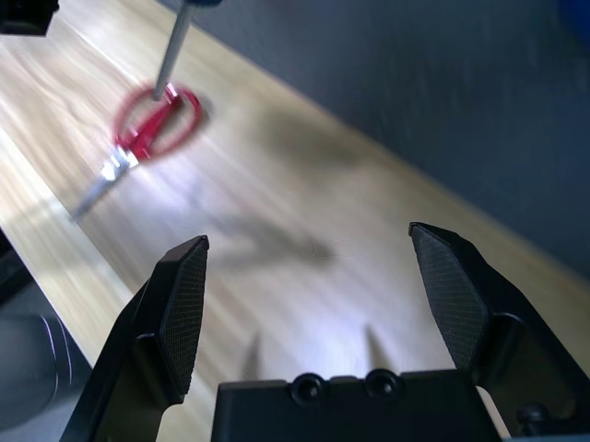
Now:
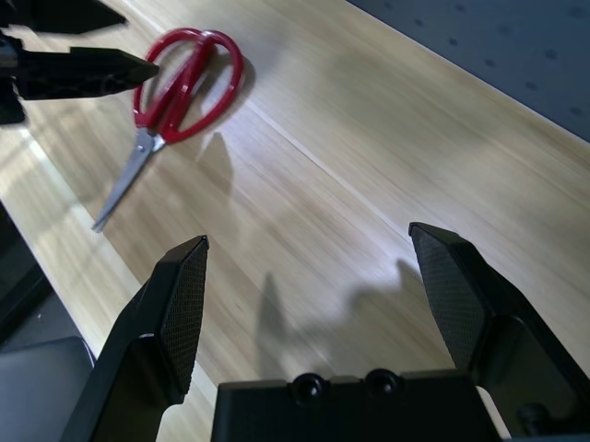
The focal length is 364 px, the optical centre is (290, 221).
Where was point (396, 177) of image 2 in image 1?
[306, 189]
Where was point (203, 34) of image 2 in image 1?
[171, 86]
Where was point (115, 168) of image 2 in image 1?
[92, 176]
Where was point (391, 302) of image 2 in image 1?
[301, 268]
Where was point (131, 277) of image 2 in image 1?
[104, 260]
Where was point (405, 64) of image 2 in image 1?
[312, 119]
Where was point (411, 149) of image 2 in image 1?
[315, 172]
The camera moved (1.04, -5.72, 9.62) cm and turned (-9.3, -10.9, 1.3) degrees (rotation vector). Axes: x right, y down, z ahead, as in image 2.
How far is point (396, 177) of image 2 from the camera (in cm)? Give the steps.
Match in image 1: (306, 189)
Lens distortion: small
With the camera's turn undone = (306, 189) rotated by (9.3, 10.9, -1.3) degrees = (377, 125)
Shift in y = 125 - 177 = -52 px
Pixels from centre = 125 - 221 = -96 px
Depth = (focal length · move down - pixels from centre · move ahead) / shift = (364 · (-5.72) - (-96) · 9.62) / (-52) = (-2082.08 - (-923.52)) / (-52) = -1158.56 / (-52) = 22.3 cm
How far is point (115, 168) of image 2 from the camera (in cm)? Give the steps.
Match in image 1: (92, 176)
Lens distortion: small
With the camera's turn undone = (92, 176) rotated by (9.3, 10.9, -1.3) degrees = (168, 124)
Shift in x = 168 - 115 = 53 px
Pixels from centre = 168 - 290 = -122 px
Depth = (focal length · move right - pixels from centre · move ahead) / shift = (364 · 1.04 - (-122) · 9.62) / 53 = (378.56 - (-1173.64)) / 53 = 1552.2 / 53 = 29.3 cm
